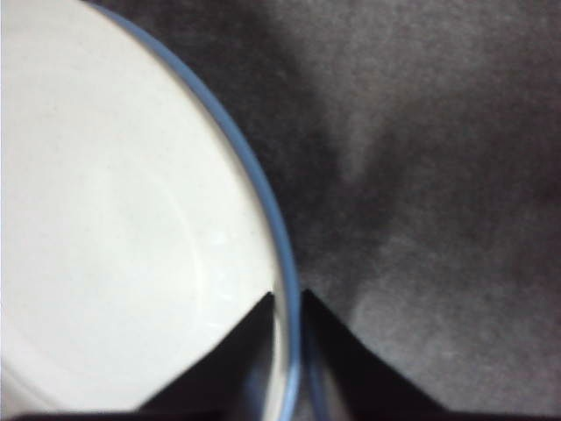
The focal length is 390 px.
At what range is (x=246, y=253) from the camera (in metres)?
0.141

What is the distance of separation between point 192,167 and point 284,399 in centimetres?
8.9

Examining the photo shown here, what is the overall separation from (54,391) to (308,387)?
0.425 ft

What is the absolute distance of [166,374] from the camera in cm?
16.6

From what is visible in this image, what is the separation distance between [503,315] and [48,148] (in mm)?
179

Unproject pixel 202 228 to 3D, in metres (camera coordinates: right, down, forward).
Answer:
(-0.032, 0.007, 0.147)

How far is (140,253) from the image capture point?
0.164 metres

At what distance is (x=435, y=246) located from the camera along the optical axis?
11.7 cm

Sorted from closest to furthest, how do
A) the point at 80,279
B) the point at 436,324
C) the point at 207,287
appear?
the point at 436,324
the point at 207,287
the point at 80,279

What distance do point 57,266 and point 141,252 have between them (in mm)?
49

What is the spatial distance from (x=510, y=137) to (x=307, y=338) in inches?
2.98

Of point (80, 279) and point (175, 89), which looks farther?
point (80, 279)

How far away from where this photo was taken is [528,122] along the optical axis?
102 millimetres

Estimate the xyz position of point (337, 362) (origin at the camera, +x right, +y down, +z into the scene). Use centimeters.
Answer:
(1.0, 3.1, 8.0)

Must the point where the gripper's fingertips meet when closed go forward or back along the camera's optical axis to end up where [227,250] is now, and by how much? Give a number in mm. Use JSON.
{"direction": "forward", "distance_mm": 21}

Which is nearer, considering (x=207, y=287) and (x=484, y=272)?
(x=484, y=272)

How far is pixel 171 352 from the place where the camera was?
165 millimetres

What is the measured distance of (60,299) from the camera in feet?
0.603

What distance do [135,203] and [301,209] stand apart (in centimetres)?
7.1

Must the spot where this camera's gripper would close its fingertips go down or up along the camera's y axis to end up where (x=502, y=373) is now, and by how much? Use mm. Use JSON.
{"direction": "down", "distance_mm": 19}

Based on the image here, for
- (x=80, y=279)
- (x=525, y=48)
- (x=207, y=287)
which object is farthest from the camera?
(x=80, y=279)

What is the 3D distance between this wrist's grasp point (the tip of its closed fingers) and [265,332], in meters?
0.027

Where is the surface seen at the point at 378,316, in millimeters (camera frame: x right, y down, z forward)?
(29, 35, 128)

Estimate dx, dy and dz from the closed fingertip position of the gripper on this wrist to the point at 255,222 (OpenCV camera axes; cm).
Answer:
(-1.2, -2.5, 1.3)

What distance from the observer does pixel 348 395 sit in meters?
0.070

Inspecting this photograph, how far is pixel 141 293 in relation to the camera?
0.547ft

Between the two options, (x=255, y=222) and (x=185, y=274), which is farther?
(x=185, y=274)
